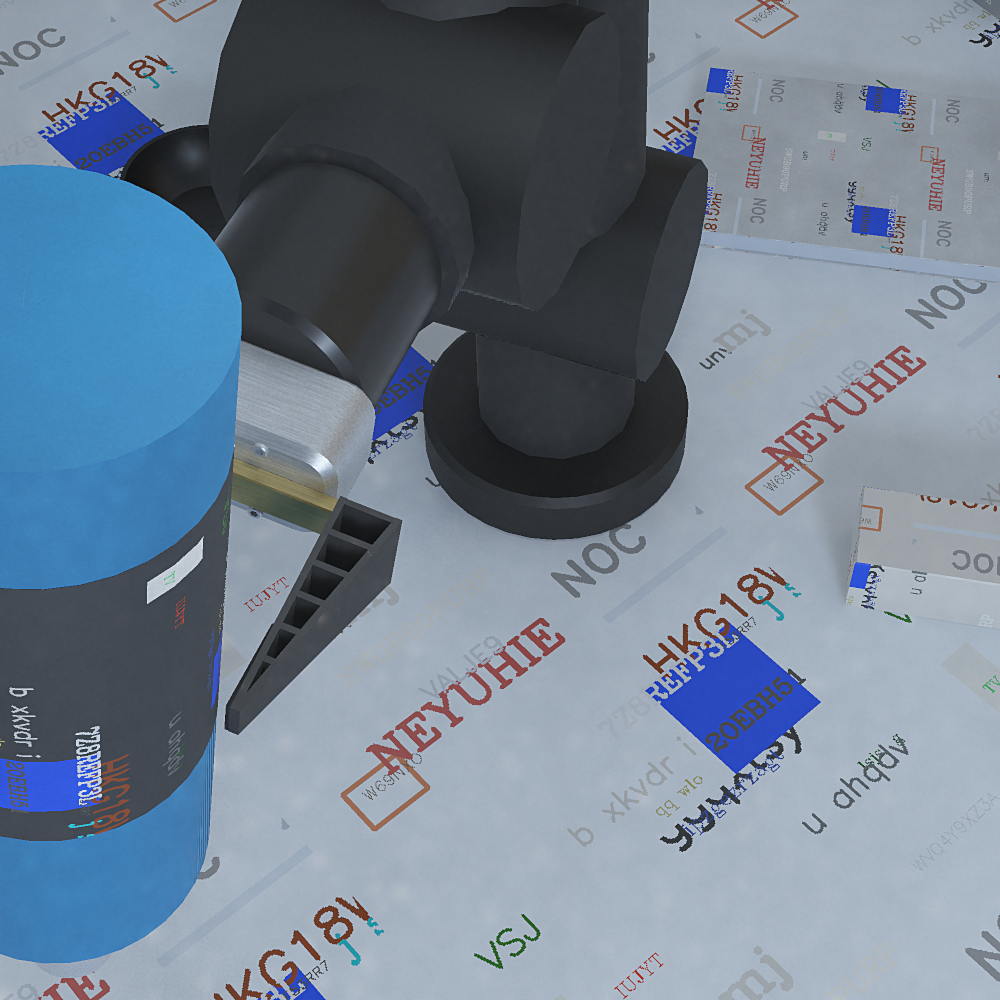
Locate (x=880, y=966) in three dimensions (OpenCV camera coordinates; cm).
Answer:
(17.1, 20.9, 82.1)

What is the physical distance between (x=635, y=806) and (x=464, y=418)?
230 mm

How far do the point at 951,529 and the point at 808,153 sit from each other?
0.306 metres

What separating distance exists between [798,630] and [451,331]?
0.898 ft

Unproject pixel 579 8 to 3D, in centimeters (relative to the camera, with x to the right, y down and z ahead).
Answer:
(2.8, -17.3, 64.5)

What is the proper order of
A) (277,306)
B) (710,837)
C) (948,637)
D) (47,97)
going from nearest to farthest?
(277,306), (710,837), (948,637), (47,97)

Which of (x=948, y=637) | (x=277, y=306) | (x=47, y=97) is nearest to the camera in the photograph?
(x=277, y=306)

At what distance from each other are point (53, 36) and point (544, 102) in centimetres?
71.0

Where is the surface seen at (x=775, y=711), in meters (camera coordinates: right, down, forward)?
(0.135, 0.104, 0.901)

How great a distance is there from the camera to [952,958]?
0.823 metres

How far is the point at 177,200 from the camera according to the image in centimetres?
111.9

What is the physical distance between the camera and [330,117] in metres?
0.611

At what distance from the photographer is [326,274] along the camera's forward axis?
0.571 meters

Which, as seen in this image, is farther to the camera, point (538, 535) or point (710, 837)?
point (538, 535)

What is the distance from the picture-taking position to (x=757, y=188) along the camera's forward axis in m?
1.103

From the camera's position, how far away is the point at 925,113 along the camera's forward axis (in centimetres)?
114.1

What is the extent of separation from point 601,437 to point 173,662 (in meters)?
0.533

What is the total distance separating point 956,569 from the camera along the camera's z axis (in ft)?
2.966

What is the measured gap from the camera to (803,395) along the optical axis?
3.356 ft

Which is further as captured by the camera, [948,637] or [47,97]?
[47,97]

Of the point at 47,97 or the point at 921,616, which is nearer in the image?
the point at 921,616

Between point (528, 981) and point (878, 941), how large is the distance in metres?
0.159

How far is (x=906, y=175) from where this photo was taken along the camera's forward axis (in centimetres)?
110.8
